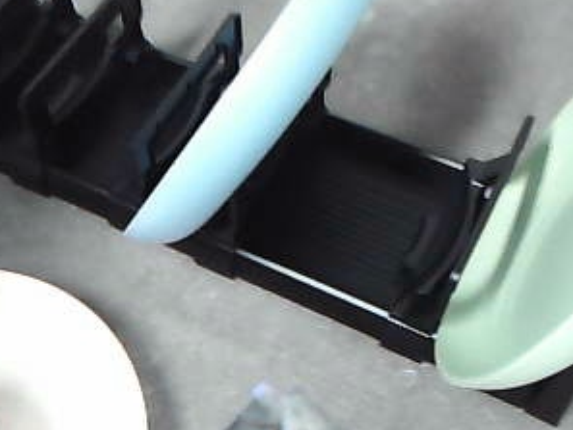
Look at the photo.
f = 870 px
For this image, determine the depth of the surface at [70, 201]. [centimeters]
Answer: Somewhere near 49.2 centimetres.
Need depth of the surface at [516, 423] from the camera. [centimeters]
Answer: Somewhere near 41.2 centimetres.
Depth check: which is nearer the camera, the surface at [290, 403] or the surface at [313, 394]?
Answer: The closer one is the surface at [290, 403].
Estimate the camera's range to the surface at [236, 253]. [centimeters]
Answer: It's about 44.5 centimetres away.
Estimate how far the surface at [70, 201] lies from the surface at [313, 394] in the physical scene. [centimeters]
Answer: 18.0 centimetres
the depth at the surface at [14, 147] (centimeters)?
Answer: Somewhere near 48.5 centimetres.
